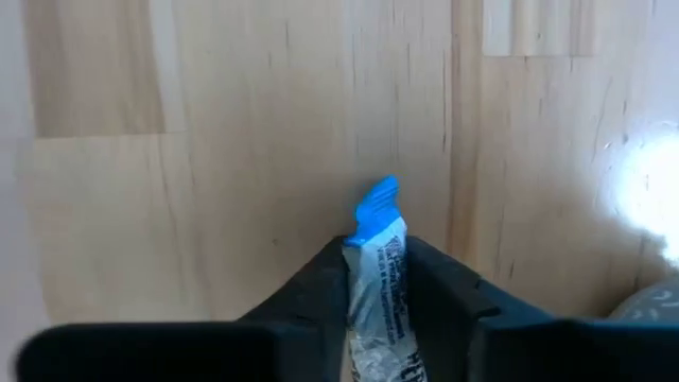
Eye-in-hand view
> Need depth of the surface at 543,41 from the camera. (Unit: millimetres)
106 mm
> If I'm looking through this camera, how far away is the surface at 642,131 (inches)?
4.6 in
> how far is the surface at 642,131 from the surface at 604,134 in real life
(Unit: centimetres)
1.5 cm
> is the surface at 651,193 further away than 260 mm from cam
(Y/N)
N
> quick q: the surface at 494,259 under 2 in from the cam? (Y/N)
N
